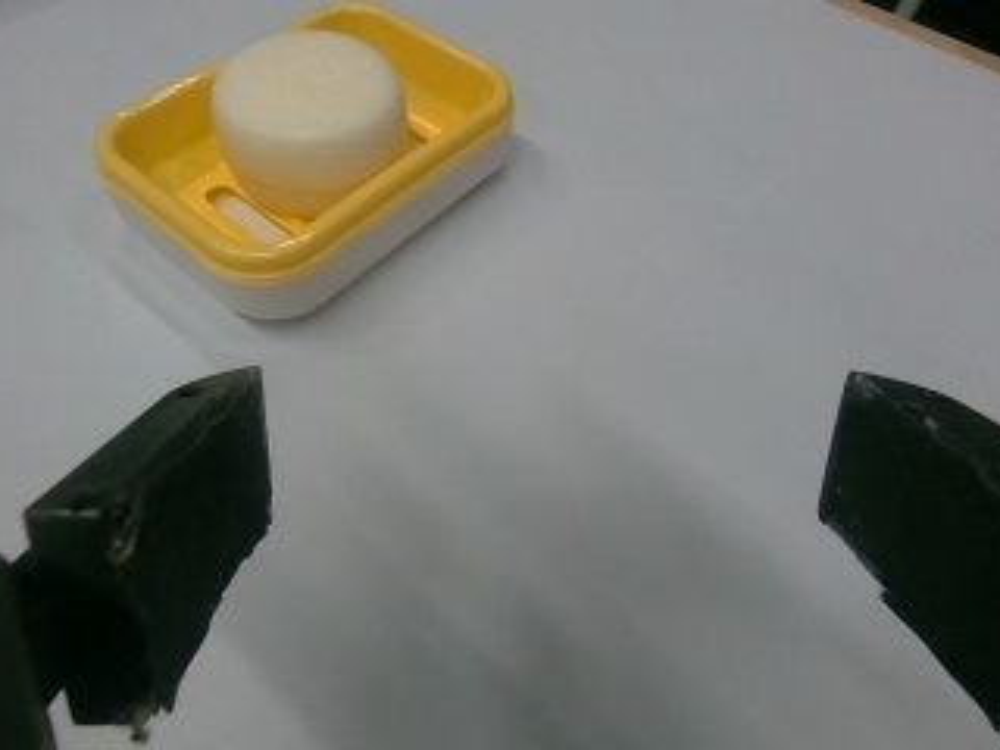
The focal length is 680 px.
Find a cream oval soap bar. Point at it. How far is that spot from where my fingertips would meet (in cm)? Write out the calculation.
Where the fingertips would meet: pixel (530, 414), depth ≈ 11.2 cm
Cream oval soap bar: pixel (310, 120), depth ≈ 21.2 cm
Forward = object depth - fingertip depth = 21.2 - 11.2 = 10.0 cm
Right of the fingertips ≈ -6.1 cm
Down from the fingertips ≈ -8.6 cm
Distance = sqrt(forward^2 + right^2 + down^2) = sqrt(10.0^2 + (-6.1)^2 + (-8.6)^2) = 14.5 cm
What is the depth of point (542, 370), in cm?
22.3
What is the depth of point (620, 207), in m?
0.268
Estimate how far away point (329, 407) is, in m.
0.210
